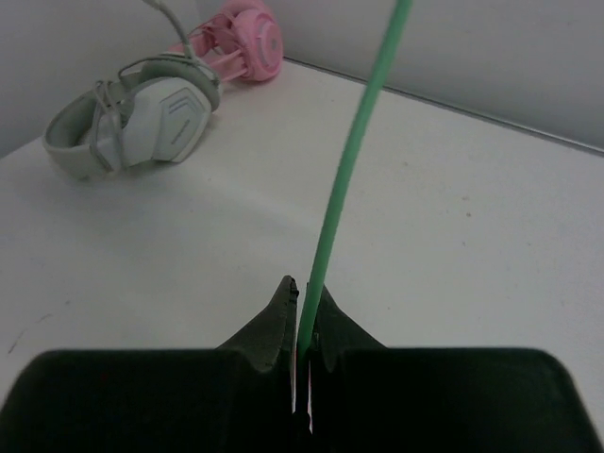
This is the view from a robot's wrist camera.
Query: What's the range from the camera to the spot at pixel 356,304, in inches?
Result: I'd estimate 14.0 inches.
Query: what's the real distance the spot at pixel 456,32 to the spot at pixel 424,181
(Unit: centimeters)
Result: I'd say 27.3 centimeters.
